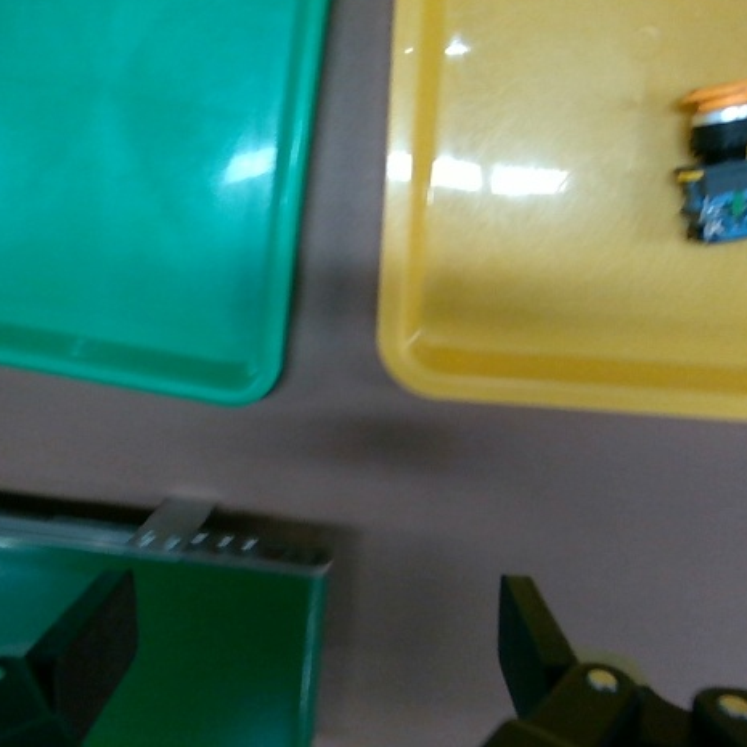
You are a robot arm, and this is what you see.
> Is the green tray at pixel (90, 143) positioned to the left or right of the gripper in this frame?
left
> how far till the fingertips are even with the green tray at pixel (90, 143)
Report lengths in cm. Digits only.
22.4
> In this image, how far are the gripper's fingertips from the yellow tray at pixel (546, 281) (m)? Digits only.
0.253
